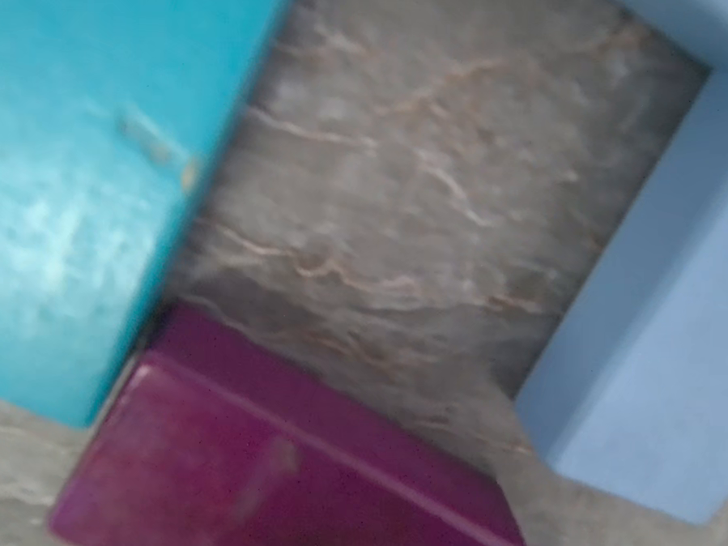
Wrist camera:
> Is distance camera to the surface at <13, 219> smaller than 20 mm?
No.
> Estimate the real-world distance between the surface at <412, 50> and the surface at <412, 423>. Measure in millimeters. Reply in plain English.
Roughly 50 mm.
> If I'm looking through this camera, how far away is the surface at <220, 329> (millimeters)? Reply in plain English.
74 mm.
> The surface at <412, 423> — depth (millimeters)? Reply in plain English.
Roughly 84 mm from the viewpoint.
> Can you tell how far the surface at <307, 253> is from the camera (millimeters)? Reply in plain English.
Depth: 73 mm.
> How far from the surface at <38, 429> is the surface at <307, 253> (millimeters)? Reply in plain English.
46 mm or so.
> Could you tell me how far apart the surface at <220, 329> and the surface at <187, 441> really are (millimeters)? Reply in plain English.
Roughly 15 mm.
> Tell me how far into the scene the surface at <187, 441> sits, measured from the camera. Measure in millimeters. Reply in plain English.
It's roughly 65 mm from the lens.
